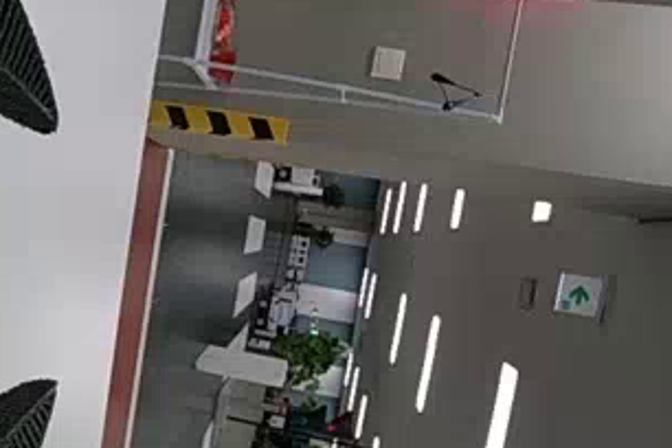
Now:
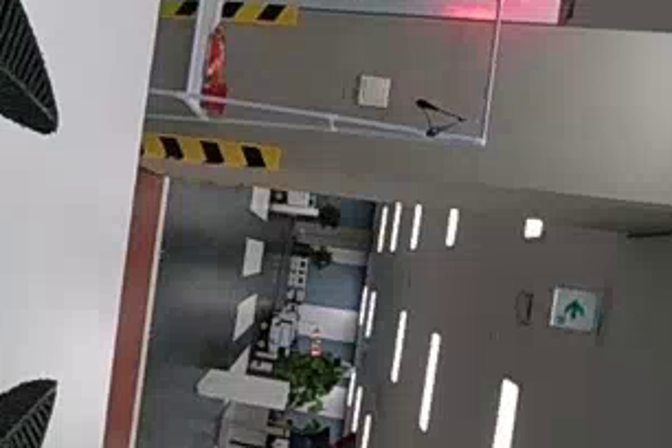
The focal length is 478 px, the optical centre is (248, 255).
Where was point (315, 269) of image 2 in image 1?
[316, 248]
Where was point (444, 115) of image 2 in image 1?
[460, 89]
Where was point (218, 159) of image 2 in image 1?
[225, 130]
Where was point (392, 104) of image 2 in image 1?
[405, 77]
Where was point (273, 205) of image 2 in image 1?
[277, 183]
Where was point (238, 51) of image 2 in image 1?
[248, 15]
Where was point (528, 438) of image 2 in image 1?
[524, 421]
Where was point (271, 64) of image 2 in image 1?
[282, 33]
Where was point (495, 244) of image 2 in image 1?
[500, 228]
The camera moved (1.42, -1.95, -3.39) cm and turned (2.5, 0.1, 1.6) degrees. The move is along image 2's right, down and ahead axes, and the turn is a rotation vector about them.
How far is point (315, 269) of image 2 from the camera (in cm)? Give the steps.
Match in image 1: (316, 248)
Lens distortion: small
Corrected for the turn = (316, 248) rotated by (-2.5, -0.1, -1.6) degrees = (315, 267)
Parallax in y = 267 - 269 = -2 px, too small to triangulate
Depth by eye: about 1430.4 cm
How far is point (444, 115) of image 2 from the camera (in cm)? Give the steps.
Match in image 1: (460, 89)
Lens distortion: small
Corrected for the turn = (460, 89) rotated by (-2.5, -0.1, -1.6) degrees = (452, 106)
Parallax in y = 106 - 115 = -9 px, too small to triangulate
Depth by eye: about 194.2 cm
